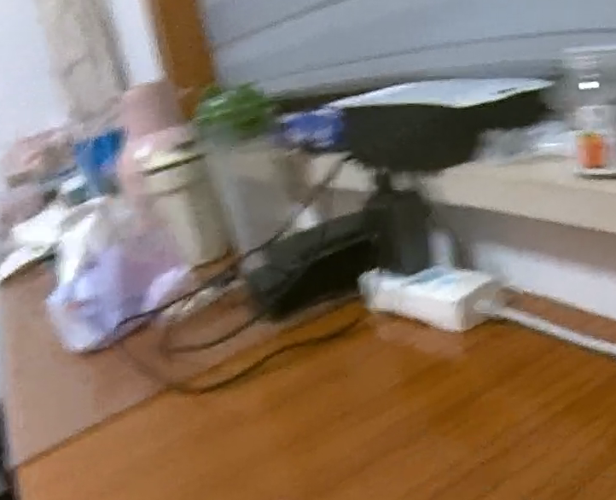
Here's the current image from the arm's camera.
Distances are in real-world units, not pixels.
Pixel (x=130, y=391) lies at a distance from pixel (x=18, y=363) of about 25.3 cm.
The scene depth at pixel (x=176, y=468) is 40.4 cm.
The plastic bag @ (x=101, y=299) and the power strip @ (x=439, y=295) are 36.1 cm apart.
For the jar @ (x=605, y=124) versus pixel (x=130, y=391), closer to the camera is the jar @ (x=605, y=124).
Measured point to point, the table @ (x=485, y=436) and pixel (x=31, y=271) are 104.2 cm apart.
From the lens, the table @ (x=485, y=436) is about 34.5 cm away.
